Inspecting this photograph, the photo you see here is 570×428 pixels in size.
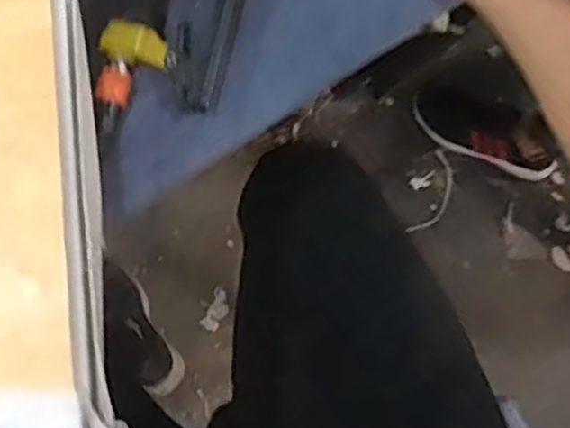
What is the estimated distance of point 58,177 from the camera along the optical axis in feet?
1.660

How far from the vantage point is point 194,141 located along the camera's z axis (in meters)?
0.618

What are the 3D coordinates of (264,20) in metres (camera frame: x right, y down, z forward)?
(-0.019, -0.174, 0.638)

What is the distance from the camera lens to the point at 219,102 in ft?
2.049

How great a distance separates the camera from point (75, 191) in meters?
0.518

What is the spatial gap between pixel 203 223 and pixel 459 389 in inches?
32.69

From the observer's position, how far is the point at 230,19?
63.1 cm

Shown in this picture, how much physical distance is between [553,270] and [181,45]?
43.24 inches

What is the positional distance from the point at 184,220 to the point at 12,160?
879 mm

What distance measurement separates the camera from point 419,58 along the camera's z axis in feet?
4.816

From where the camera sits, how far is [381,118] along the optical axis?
148.9cm

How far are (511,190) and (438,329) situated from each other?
91.3 cm

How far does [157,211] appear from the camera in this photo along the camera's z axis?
1.355m

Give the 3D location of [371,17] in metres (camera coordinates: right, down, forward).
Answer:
(0.077, -0.183, 0.681)

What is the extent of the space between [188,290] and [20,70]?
907 millimetres

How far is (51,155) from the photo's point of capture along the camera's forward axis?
507 millimetres

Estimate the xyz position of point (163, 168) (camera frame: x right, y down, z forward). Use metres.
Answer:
(-0.105, -0.039, 0.607)

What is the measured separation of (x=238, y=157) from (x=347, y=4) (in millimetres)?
768
